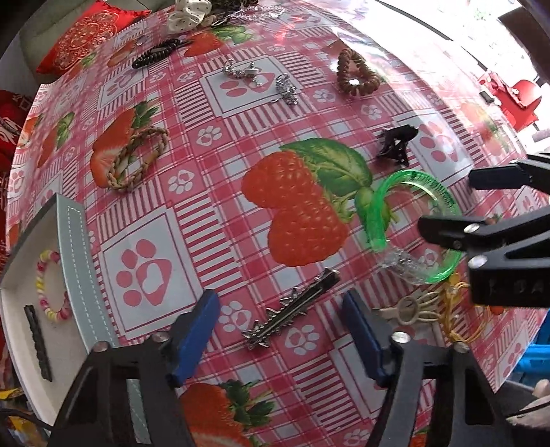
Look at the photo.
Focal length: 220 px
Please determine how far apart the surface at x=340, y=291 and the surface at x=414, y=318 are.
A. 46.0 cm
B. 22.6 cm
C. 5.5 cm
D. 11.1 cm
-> C.
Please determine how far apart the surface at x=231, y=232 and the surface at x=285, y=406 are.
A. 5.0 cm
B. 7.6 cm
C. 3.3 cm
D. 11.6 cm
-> D.
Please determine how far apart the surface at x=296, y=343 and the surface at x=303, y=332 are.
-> 0.8 cm
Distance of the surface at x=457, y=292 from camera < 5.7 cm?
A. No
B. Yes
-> A.
